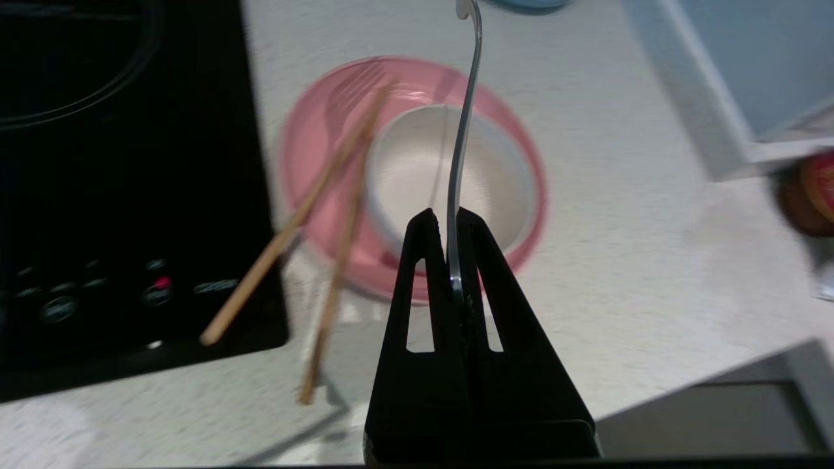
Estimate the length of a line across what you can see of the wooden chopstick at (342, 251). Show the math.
Actual size ≈ 20.5 cm
Endpoints: (305, 404), (377, 115)
Apparent size = √((377 − 305)² + (404 − 115)²) = 298 px
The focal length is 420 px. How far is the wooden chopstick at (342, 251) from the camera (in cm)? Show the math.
Depth = focal length × actual size ÷ apparent size = 420 × 20.5 ÷ 298 = 28.9 cm
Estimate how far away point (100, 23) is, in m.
0.309
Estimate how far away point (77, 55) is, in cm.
29.6
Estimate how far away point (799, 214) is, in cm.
42.1
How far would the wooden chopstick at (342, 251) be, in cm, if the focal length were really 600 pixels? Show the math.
Depth = focal length × actual size ÷ apparent size = 600 × 20.5 ÷ 298 = 41.3 cm
